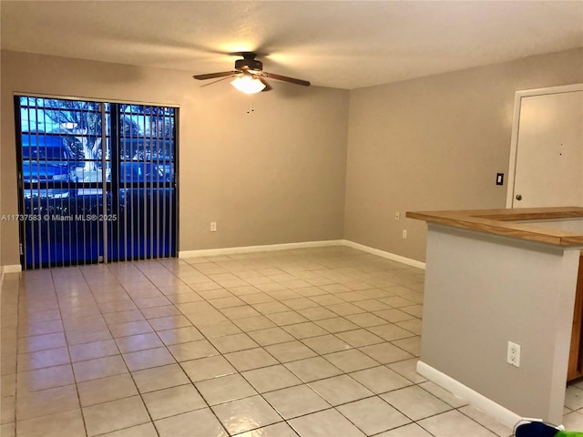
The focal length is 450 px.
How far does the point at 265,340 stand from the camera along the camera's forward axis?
126 inches

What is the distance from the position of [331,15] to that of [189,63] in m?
2.24

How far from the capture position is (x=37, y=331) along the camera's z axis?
3248 mm

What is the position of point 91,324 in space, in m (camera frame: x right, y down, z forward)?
(-1.50, 0.80, 3.42)

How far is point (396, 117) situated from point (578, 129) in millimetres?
2249

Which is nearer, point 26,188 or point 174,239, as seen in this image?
point 26,188

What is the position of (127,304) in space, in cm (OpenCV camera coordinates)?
(-140, 74, 390)

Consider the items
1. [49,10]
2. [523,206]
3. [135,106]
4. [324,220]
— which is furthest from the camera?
[324,220]

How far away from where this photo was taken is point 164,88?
17.4 feet

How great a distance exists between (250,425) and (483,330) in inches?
50.1

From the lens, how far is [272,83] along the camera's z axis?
593 centimetres

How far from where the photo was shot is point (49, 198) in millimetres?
4887

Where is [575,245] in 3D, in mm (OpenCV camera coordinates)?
(1203, 114, 1927)

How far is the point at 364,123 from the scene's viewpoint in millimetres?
6250

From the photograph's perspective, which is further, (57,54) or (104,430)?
(57,54)

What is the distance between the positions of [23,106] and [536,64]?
5.05 meters

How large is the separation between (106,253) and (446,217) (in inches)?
163

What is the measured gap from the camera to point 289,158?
20.4 ft

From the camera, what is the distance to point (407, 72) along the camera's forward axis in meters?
5.08

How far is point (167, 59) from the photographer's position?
4.75 meters

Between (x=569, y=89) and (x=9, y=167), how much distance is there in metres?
5.35

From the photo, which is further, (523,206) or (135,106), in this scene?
(135,106)

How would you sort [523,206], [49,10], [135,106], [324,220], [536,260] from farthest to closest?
[324,220] → [135,106] → [523,206] → [49,10] → [536,260]
